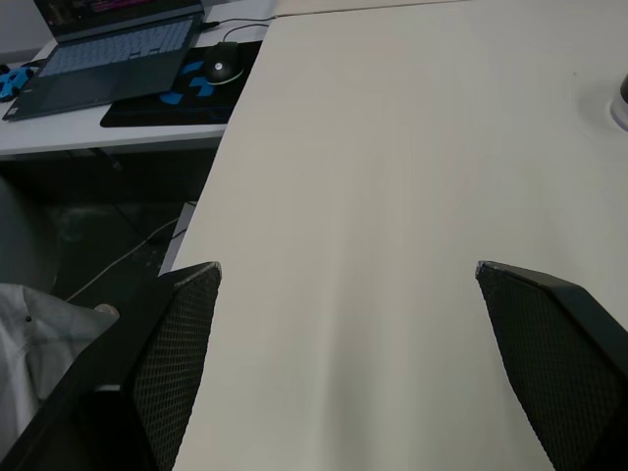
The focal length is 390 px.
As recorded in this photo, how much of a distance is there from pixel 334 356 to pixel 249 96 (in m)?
0.237

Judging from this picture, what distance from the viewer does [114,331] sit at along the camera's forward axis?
62mm

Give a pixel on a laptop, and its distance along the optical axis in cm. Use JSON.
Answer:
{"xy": [109, 50], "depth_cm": 73.5}

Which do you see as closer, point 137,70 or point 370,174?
point 370,174

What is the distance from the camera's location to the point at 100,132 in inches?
23.85

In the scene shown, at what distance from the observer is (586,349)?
0.062m

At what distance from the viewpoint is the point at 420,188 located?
0.773ft

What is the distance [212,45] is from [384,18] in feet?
1.375

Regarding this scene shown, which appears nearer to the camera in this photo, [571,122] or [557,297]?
[557,297]

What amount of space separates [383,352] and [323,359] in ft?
0.097

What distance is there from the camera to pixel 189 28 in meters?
0.700

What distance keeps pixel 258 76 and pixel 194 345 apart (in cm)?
31.4

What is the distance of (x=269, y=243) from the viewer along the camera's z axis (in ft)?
0.776

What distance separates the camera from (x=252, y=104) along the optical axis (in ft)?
1.061

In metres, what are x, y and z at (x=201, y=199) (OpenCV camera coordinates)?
(-0.079, -0.025, 0.270)

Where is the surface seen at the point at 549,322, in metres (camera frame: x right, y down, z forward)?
(0.044, 0.016, 0.072)

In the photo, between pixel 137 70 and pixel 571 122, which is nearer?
pixel 571 122

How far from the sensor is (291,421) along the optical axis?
177 mm
